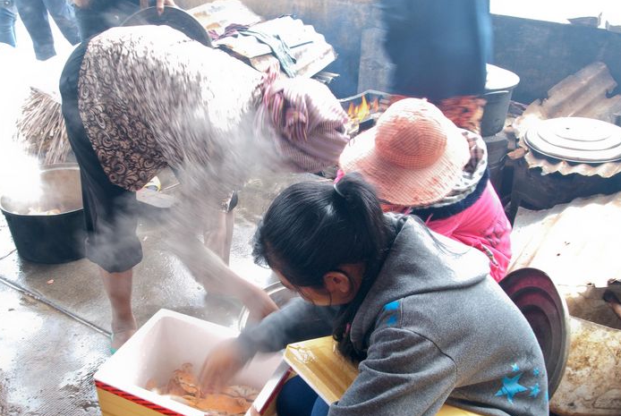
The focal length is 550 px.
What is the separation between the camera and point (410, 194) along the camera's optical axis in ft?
6.89

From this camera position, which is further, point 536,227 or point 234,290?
point 536,227

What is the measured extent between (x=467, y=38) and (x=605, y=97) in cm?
234

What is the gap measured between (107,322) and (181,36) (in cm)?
165

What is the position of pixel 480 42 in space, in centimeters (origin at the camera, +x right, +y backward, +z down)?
(92, -309, -89)

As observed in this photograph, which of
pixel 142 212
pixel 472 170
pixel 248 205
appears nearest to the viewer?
pixel 472 170

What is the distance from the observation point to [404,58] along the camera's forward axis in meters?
3.23

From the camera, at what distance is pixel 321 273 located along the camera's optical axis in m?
1.44

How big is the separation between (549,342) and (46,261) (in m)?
2.89

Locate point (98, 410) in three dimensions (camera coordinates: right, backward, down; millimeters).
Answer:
(-985, -2439, 941)

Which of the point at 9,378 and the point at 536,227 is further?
the point at 536,227

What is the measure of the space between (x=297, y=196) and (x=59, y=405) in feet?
5.89

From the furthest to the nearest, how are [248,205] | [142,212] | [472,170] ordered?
[248,205] > [142,212] > [472,170]

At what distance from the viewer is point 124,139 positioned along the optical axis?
2.19m

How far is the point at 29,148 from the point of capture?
4.17m

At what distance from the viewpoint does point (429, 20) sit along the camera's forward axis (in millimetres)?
3041

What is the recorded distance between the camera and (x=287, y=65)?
15.7ft

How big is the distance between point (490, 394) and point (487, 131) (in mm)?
2827

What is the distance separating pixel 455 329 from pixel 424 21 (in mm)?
2141

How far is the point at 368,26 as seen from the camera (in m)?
5.50

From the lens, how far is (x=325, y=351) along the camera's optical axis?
5.75 ft

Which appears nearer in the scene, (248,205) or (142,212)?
(142,212)

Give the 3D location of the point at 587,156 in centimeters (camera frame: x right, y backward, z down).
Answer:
(185, -381, -34)
